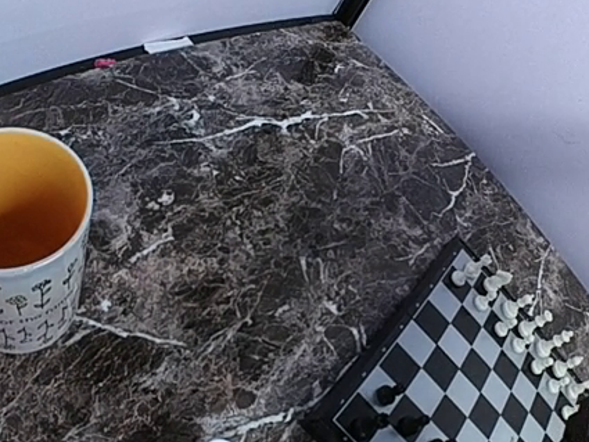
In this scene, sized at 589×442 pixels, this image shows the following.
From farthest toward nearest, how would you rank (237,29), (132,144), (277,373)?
1. (237,29)
2. (132,144)
3. (277,373)

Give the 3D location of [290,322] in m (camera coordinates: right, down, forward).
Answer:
(-0.003, 0.079, 0.368)

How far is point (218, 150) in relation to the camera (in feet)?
1.439

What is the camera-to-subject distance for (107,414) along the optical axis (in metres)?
0.269

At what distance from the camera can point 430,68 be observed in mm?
730

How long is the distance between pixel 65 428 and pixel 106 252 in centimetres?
13.3

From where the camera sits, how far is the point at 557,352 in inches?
18.65

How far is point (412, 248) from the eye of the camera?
479mm

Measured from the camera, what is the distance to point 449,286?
0.448 m

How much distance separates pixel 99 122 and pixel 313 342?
26.7cm

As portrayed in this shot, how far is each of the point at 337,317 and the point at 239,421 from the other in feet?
0.414

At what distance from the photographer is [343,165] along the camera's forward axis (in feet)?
1.656

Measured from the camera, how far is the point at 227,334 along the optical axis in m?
0.340

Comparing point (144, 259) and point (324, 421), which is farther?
point (144, 259)

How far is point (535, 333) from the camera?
1.546ft

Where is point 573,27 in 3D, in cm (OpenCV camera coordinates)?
(39.3, -27.5, 55.6)

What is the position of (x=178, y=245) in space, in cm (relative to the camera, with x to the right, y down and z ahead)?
(-9.1, 1.9, 36.3)

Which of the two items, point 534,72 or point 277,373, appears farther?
point 534,72

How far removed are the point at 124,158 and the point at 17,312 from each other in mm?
203

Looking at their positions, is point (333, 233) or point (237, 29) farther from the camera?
point (237, 29)

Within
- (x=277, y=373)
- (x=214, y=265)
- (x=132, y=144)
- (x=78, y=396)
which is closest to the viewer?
(x=78, y=396)

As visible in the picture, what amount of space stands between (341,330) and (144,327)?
16.1 centimetres

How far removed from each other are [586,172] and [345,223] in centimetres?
42.8
